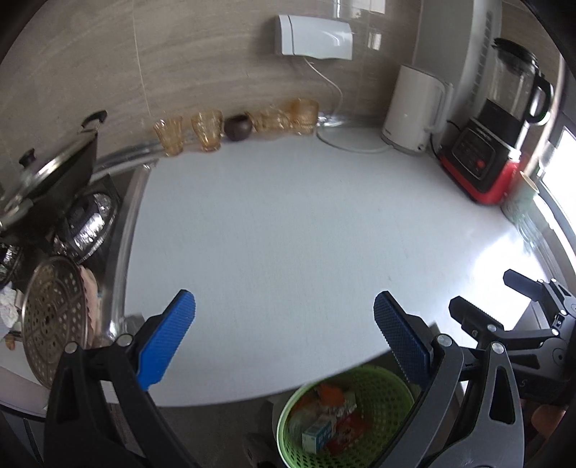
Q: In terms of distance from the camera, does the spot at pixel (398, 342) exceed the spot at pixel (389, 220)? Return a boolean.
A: False
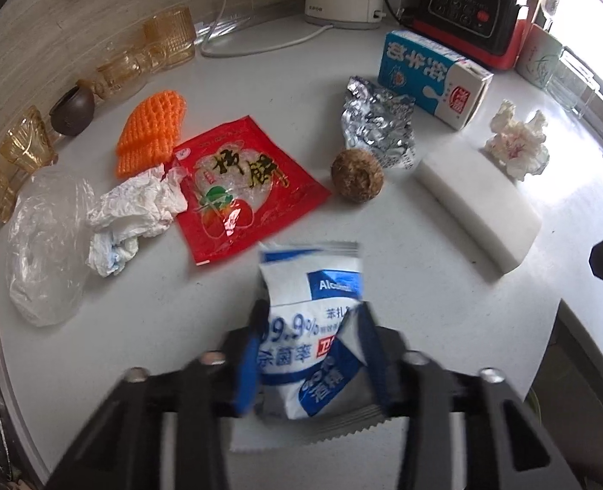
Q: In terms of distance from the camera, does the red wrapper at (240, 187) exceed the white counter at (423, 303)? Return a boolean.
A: True
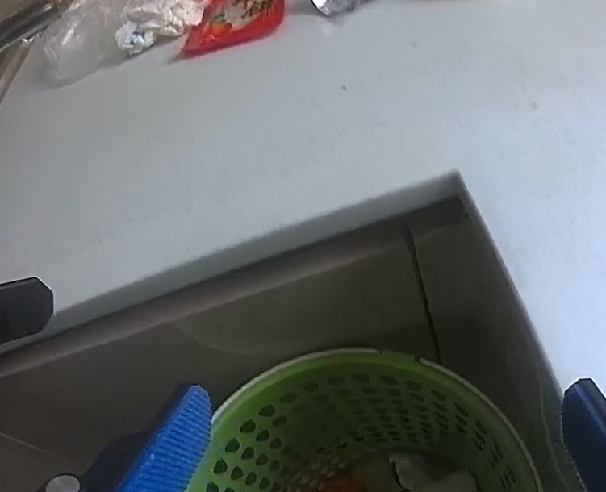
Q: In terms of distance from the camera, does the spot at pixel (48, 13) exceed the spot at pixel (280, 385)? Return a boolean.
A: True
